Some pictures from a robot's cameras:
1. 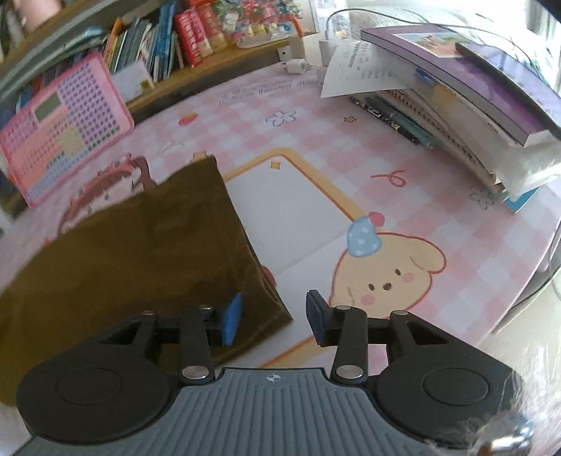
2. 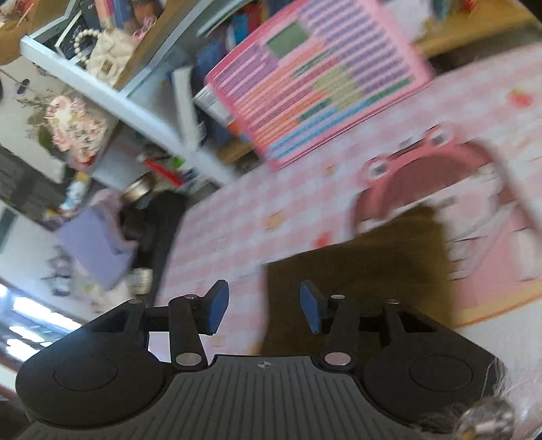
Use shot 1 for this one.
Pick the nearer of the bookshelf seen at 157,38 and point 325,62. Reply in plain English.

Point 325,62 is closest.

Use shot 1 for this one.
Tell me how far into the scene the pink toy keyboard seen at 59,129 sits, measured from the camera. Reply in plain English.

About 379 mm from the camera.

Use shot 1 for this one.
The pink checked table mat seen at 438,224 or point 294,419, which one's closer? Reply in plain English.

Point 294,419 is closer to the camera.

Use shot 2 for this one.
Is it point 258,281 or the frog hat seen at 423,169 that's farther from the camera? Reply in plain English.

Point 258,281 is the more distant one.

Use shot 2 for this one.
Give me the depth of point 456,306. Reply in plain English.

It's 156 mm away.

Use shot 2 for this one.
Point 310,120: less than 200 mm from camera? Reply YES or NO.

NO

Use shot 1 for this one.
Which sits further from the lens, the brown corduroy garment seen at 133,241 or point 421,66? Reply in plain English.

The brown corduroy garment seen at 133,241, it's more distant.

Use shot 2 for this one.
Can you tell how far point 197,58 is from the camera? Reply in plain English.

Estimated at 398 mm.

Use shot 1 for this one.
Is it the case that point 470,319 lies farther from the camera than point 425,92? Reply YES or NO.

NO

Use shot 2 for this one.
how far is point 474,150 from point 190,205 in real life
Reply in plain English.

They're about 643 mm apart.

